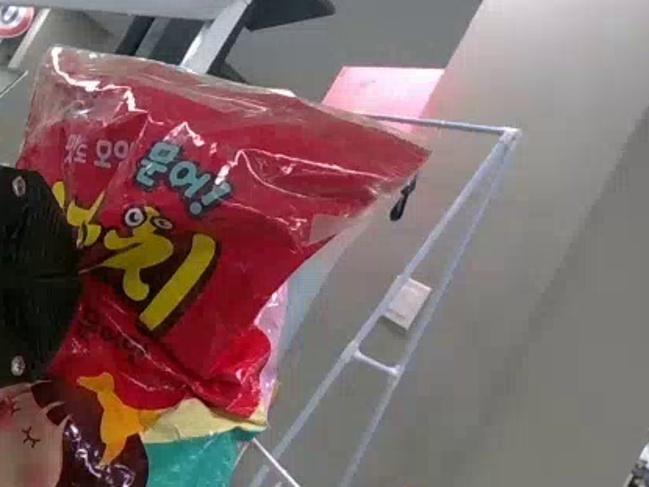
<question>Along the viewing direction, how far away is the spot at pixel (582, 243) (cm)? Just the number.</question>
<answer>134.4</answer>
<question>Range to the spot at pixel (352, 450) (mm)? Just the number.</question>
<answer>1499</answer>
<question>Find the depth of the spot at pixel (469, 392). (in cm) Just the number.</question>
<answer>134.2</answer>
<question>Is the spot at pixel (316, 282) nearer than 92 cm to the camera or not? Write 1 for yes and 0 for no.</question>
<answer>0</answer>
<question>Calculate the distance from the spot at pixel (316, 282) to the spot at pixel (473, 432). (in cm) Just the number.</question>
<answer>72.2</answer>
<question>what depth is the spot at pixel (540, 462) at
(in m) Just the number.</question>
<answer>1.476</answer>
